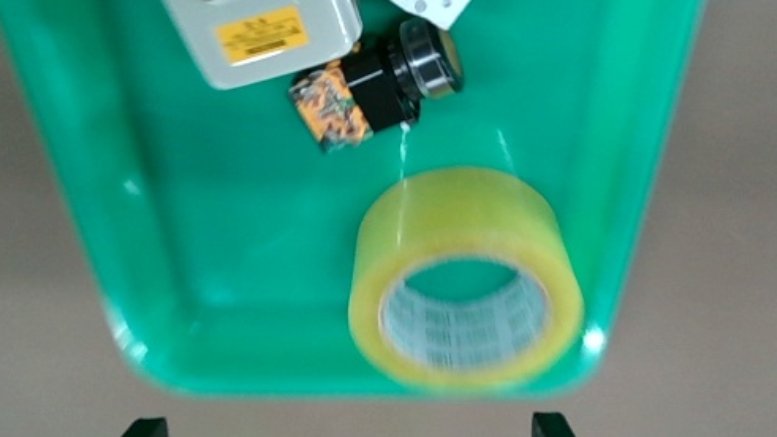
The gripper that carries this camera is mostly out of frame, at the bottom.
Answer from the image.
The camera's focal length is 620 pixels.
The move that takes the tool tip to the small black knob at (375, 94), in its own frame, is 0.3 centimetres to the right, 9.5 centimetres up and 9.3 centimetres forward.
